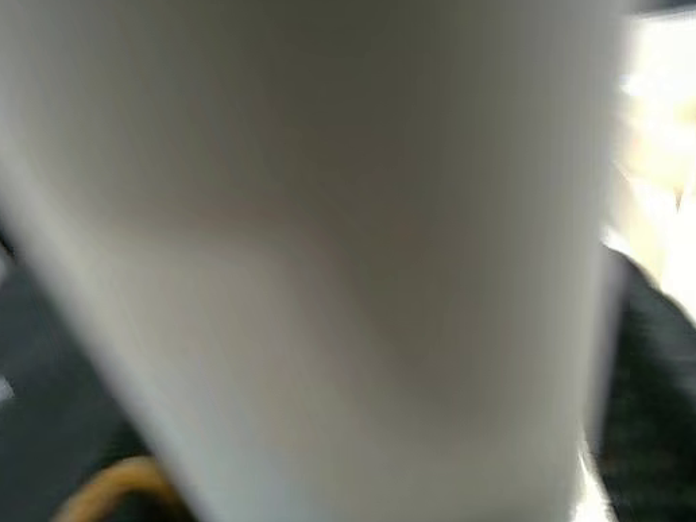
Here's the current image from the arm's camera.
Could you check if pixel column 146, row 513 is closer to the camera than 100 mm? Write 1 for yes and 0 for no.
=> 1
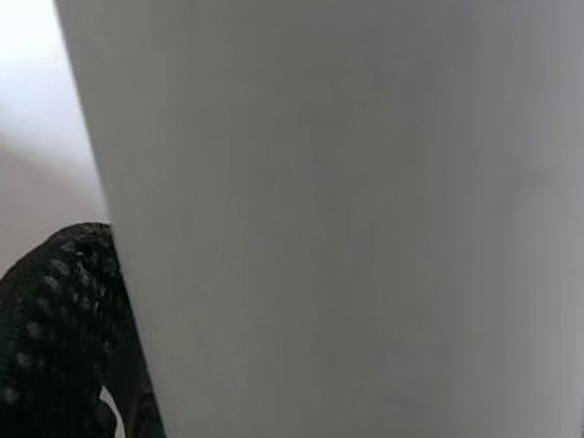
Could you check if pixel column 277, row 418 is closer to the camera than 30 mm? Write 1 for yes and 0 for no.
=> 0
